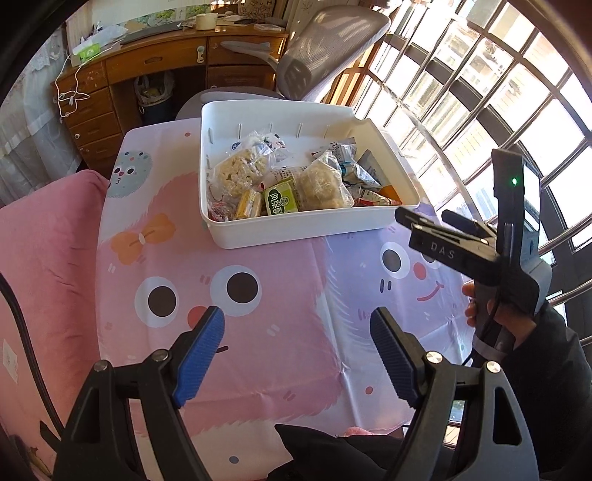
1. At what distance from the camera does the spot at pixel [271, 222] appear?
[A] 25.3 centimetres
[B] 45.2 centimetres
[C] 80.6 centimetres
A
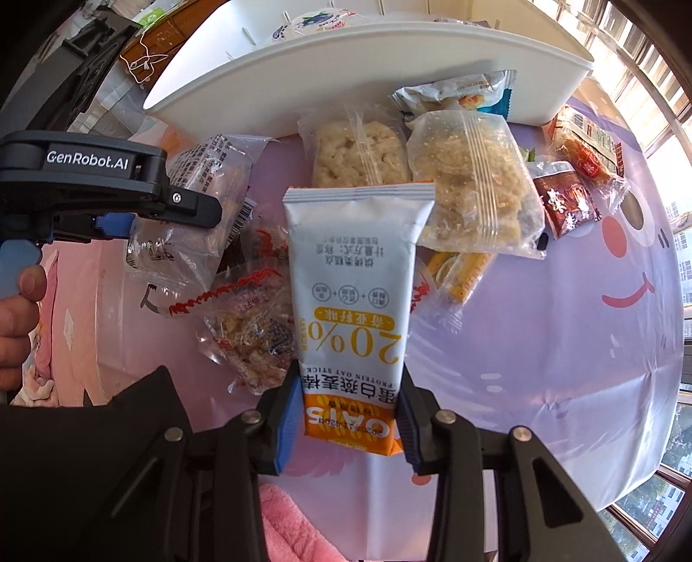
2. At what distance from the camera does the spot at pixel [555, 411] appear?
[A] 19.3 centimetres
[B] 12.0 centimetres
B
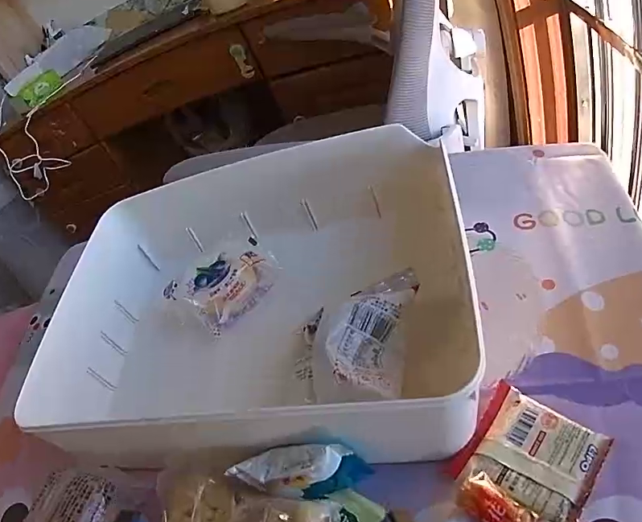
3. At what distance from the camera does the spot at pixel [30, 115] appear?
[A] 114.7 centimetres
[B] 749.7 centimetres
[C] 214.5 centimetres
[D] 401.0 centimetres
A
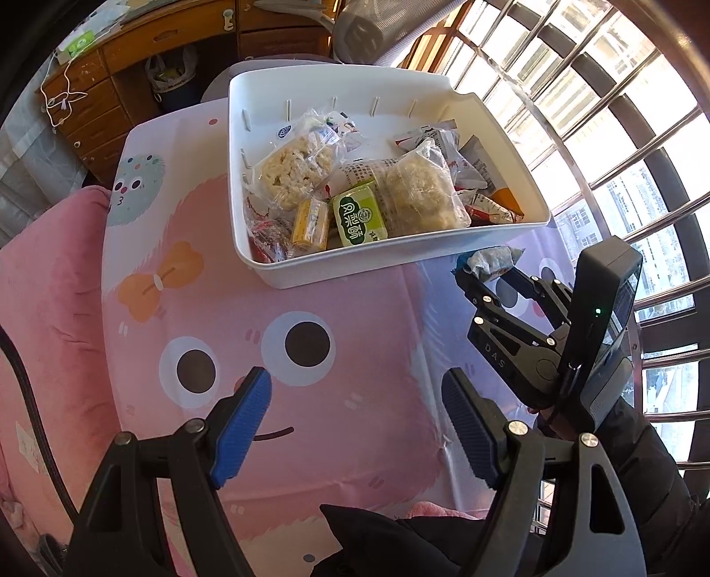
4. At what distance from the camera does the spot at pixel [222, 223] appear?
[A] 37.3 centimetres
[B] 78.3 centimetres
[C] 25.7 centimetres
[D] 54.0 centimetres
C
